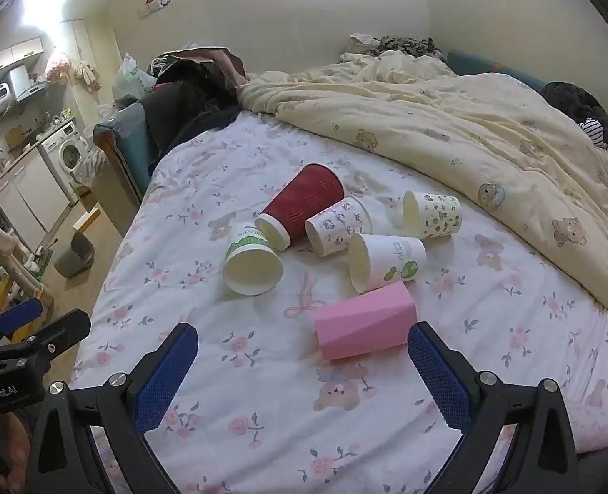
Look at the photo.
the pink faceted cup at pixel (364, 327) → the cream bear-print duvet at pixel (458, 133) length (cm): 47.6
range to the floral bed sheet at pixel (271, 425) (cm): 20.2
range to the cream bear-print duvet at pixel (458, 133) (cm): 44.2
sensor-to-red ribbed cup at pixel (302, 210) distance (cm): 35.5
distance the red ribbed cup at pixel (302, 210) to the spot at pixel (227, 60) (cm): 115.3
